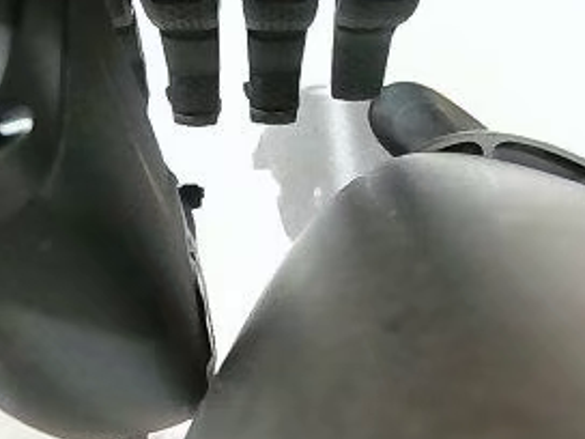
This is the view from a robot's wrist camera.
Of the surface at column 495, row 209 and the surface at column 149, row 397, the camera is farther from the surface at column 495, row 209.
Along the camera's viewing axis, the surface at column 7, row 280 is 6.0 cm out.
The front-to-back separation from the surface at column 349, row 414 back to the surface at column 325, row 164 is 63.4 cm.
